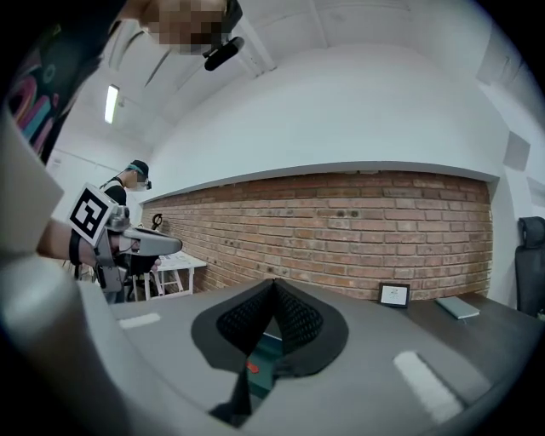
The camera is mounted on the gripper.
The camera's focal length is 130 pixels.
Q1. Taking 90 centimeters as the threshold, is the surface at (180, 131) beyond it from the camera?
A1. yes

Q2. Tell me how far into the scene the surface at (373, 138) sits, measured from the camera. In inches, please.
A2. about 18.4 inches

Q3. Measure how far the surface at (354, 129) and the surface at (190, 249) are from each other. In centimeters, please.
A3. about 158.9 centimeters

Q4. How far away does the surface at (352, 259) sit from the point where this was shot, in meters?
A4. about 0.560 meters

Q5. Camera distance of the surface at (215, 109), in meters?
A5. about 1.190 meters

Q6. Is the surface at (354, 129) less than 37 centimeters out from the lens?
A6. no

